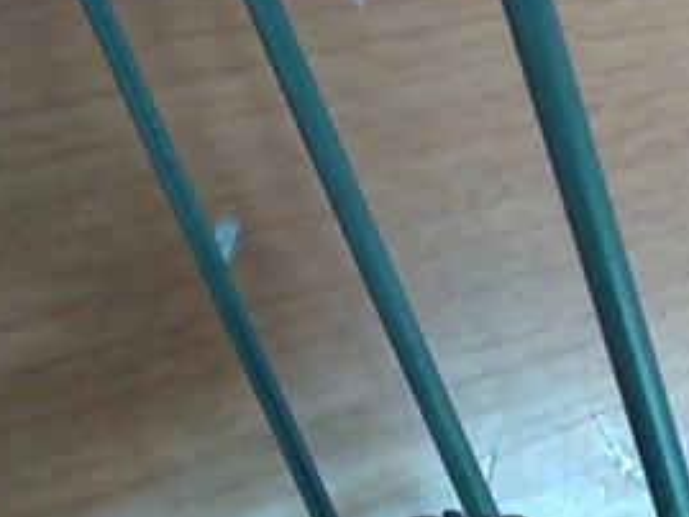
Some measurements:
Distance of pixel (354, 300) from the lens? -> 127 mm.
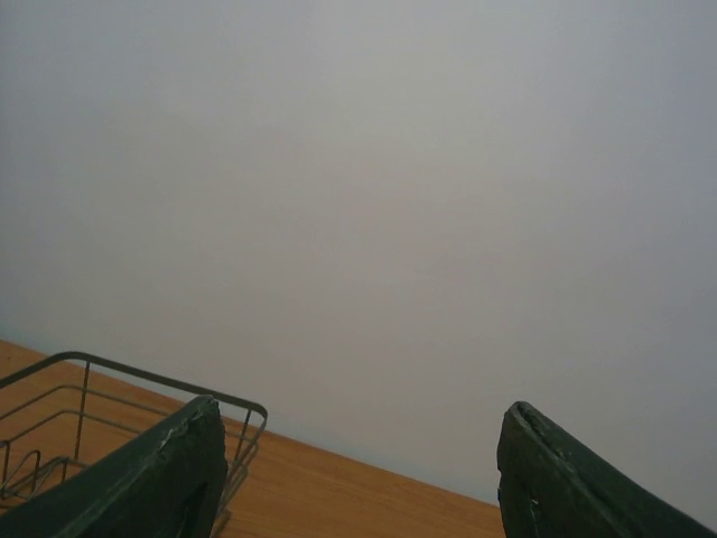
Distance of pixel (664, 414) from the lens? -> 514 mm.
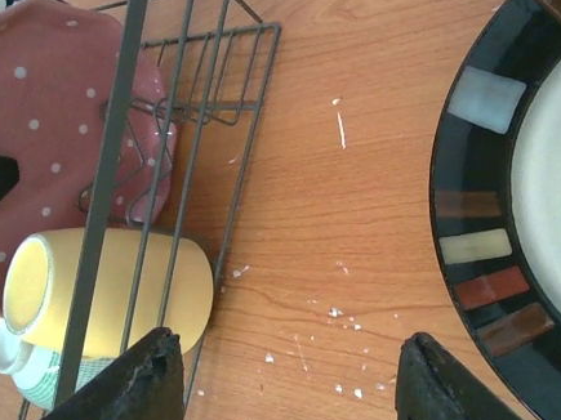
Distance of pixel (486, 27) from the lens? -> 218 mm.
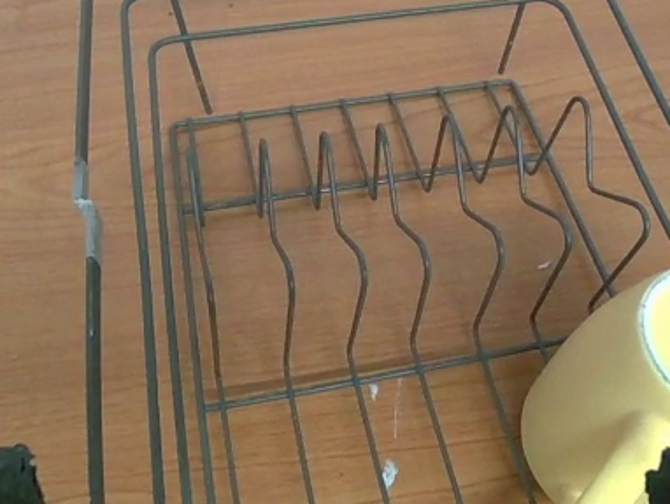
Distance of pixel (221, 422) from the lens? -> 314 mm.
